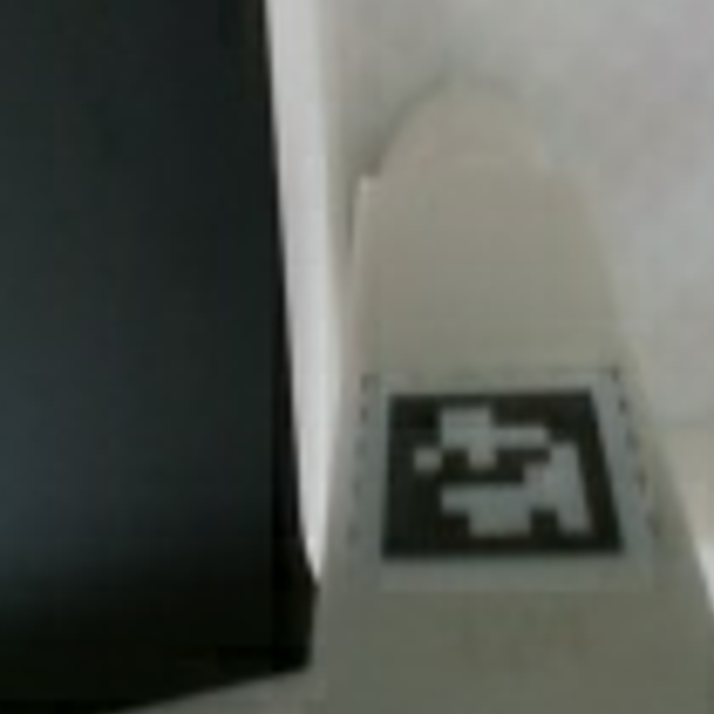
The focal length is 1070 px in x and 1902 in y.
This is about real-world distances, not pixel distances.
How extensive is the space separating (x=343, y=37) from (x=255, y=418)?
4.0 centimetres

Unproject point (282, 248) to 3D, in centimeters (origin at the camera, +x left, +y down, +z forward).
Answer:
(1.2, -1.0, 17.9)

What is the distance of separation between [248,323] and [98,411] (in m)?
0.027

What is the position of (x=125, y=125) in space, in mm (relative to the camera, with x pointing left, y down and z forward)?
(37, -21, 176)

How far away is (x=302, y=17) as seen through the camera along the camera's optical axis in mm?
159

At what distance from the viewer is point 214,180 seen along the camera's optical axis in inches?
6.95

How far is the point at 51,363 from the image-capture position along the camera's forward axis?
7.29 inches

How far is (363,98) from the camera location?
0.557 feet

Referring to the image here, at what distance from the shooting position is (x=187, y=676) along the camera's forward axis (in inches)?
7.69

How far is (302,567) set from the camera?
0.624 feet

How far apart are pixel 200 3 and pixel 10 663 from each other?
0.077m

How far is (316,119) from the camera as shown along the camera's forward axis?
0.159 m

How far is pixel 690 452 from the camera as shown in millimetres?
170

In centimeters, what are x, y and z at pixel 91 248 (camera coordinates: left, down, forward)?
(4.3, -1.0, 18.0)

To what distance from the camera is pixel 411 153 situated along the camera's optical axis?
16.3 centimetres
